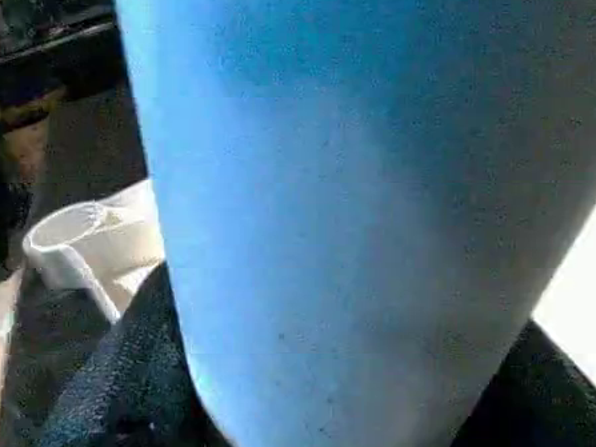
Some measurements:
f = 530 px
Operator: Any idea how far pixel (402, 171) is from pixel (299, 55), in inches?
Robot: 0.5in
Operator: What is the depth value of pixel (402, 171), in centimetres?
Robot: 4.4cm
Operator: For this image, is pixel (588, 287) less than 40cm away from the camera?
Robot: yes
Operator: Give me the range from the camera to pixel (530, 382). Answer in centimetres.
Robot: 7.7cm
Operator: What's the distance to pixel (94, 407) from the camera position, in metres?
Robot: 0.069m
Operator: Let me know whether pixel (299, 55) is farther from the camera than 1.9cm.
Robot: yes
